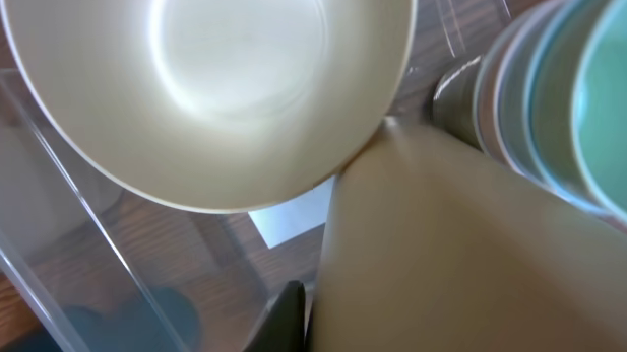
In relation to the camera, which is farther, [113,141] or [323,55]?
[323,55]

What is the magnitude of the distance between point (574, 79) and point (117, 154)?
17.9 cm

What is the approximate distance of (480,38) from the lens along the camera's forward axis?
0.691 ft

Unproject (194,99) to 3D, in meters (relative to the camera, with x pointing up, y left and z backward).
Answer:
(0.046, 0.072, -0.201)

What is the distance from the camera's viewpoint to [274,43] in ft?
0.64

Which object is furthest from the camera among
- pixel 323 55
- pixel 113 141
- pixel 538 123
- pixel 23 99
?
pixel 23 99

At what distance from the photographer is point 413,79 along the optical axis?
0.22 m

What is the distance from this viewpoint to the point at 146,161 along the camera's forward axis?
165 mm

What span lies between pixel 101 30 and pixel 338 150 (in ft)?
0.45

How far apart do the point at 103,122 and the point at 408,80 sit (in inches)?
7.13

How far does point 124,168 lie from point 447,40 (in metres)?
0.20

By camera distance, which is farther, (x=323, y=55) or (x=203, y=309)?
(x=203, y=309)

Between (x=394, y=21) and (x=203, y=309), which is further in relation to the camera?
(x=203, y=309)

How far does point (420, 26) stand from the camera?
0.21 m

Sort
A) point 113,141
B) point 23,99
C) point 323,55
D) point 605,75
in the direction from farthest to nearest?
point 23,99
point 323,55
point 113,141
point 605,75

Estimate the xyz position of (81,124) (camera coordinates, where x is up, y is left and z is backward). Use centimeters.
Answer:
(2.4, 10.9, -15.5)

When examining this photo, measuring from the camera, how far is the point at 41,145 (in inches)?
10.11

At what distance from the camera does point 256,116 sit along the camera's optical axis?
0.666 ft

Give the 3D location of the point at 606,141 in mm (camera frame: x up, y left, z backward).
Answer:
(15, -123, -137)

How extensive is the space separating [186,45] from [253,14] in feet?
0.14

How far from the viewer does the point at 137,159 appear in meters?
0.16

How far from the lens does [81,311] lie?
0.951 feet

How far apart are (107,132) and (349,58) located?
5.01 inches
